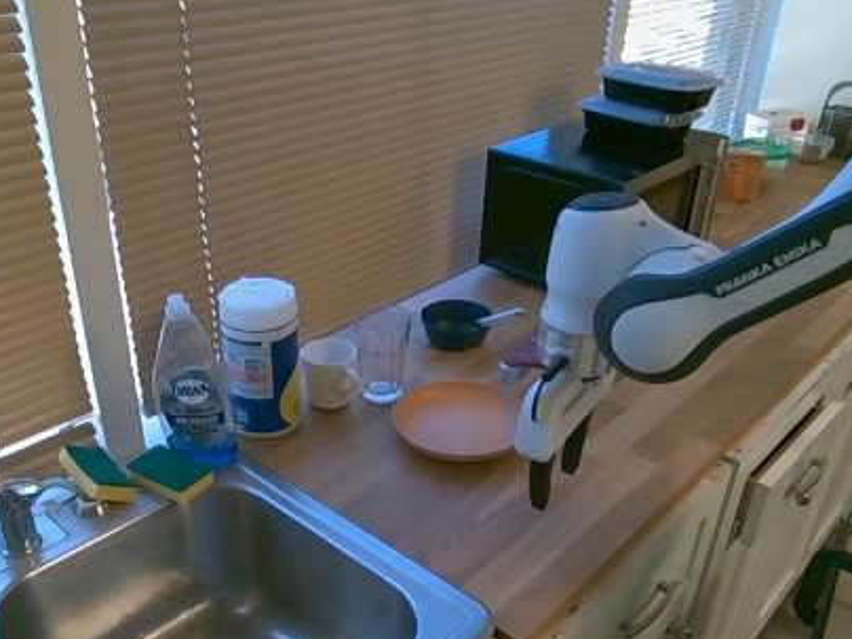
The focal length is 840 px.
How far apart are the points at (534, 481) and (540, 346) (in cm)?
15.8
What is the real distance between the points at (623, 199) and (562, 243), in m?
0.070
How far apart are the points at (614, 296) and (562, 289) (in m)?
0.099
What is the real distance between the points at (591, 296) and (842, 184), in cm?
23.3
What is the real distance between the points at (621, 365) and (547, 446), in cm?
14.4
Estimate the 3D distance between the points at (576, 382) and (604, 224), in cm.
17.2
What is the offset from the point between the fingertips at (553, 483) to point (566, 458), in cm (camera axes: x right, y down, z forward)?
2.1, -2.8, 2.2
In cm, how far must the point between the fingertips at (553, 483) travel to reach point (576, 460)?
4.3
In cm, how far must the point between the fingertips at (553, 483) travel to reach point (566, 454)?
4.4
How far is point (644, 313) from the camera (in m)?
0.719
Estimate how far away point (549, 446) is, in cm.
87.1
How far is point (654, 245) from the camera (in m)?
0.799
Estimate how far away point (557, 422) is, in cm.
87.1
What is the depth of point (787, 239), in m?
0.658
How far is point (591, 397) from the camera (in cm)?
94.3
